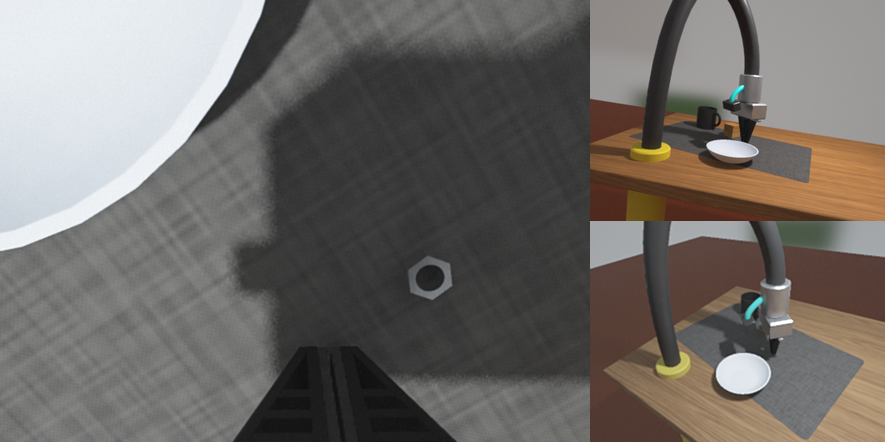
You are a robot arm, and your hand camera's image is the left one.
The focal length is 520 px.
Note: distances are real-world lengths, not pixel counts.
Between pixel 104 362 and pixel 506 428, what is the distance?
10.6 cm

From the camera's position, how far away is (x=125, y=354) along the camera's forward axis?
0.427ft

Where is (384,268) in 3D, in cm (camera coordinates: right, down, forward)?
(2.1, 1.2, 12.3)

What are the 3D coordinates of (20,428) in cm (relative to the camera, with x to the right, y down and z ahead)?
(-7.3, 5.5, 13.6)

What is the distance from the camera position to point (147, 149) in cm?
8.5

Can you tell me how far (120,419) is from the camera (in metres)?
0.14

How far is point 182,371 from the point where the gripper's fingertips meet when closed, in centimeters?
3.7

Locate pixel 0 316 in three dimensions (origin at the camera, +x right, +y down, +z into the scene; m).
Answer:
(-0.073, 0.024, 0.127)

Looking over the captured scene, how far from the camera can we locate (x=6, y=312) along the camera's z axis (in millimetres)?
127

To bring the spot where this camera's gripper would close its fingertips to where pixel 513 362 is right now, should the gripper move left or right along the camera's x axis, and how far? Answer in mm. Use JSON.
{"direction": "right", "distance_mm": 47}

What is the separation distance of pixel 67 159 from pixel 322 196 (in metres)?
0.05

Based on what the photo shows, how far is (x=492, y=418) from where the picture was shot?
0.444 ft

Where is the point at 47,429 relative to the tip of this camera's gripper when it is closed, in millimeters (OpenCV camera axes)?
(-74, 19, 10)

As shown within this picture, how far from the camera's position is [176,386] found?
0.435ft

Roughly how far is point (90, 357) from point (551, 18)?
5.20 inches

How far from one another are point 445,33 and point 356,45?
0.061ft

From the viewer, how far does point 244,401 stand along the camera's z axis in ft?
0.44

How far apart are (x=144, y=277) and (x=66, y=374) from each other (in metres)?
0.04

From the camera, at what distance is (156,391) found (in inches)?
5.24

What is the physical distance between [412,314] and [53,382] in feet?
0.30

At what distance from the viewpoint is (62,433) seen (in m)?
0.14
